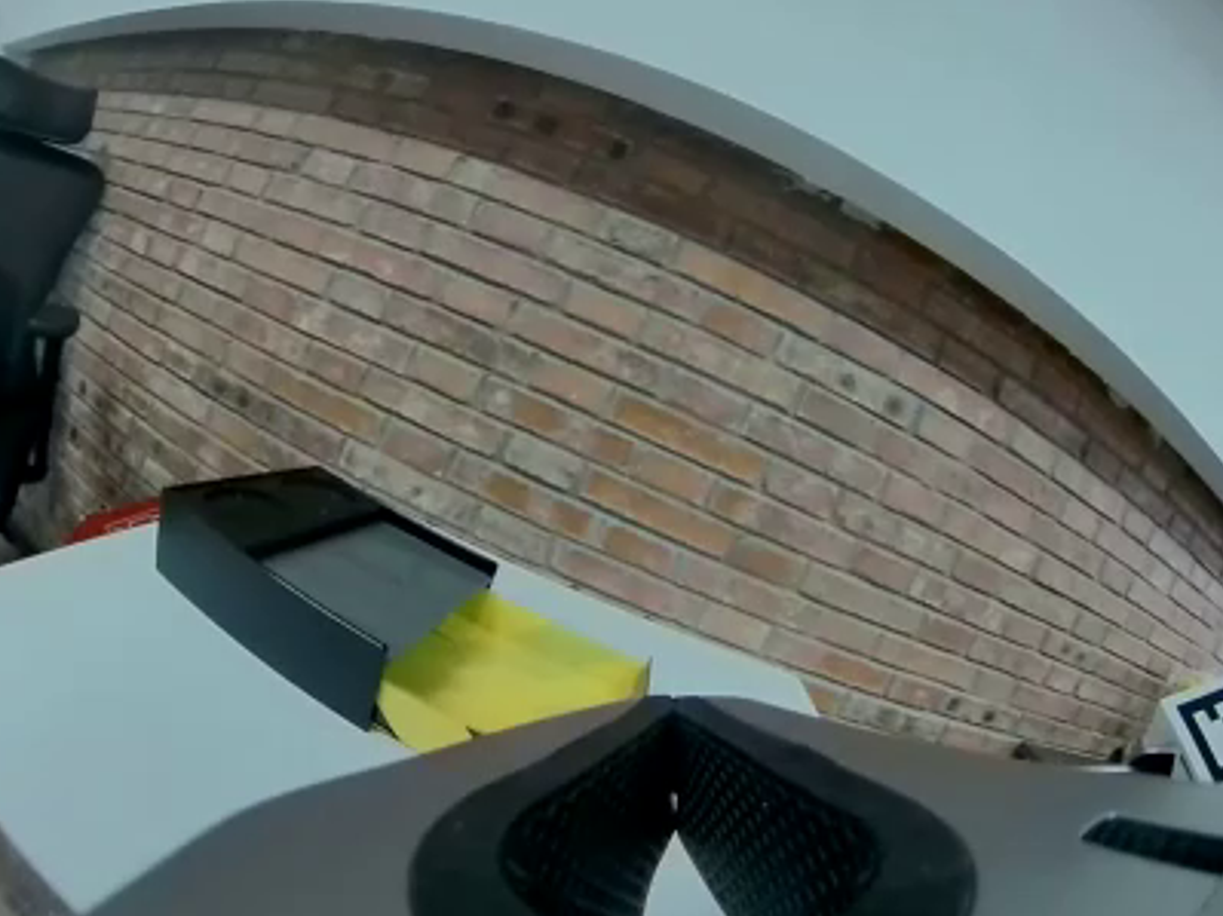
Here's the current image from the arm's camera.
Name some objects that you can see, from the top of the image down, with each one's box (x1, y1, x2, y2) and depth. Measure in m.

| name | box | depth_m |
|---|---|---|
| black box | [156, 469, 497, 729] | 0.317 |
| yellow sheet | [380, 591, 650, 751] | 0.410 |

